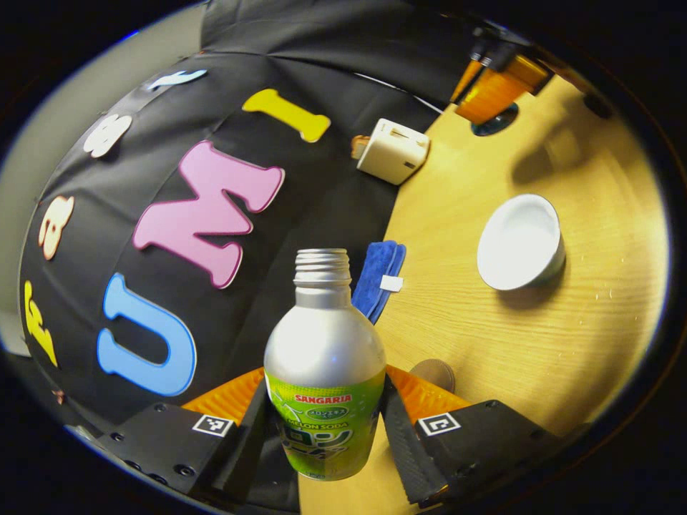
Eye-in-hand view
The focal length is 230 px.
Query: Which is nearer to the camera, would you say: the spot at pixel (505, 304) or the spot at pixel (147, 283)?
Result: the spot at pixel (505, 304)
Query: Give me the depth of the spot at pixel (196, 345). Measure in inches.
Result: 16.4 inches
Query: The spot at pixel (223, 345) — depth (inches)?
Result: 17.6 inches
Query: Distance from the spot at pixel (147, 283) to the spot at pixel (226, 345) (inches)?
Result: 10.3 inches
Query: The spot at pixel (436, 225) is how far from the camera (inches)?
Result: 16.3 inches
Query: What depth would a depth sensor at the camera report for the spot at pixel (226, 345) (inches)?
Result: 17.7 inches
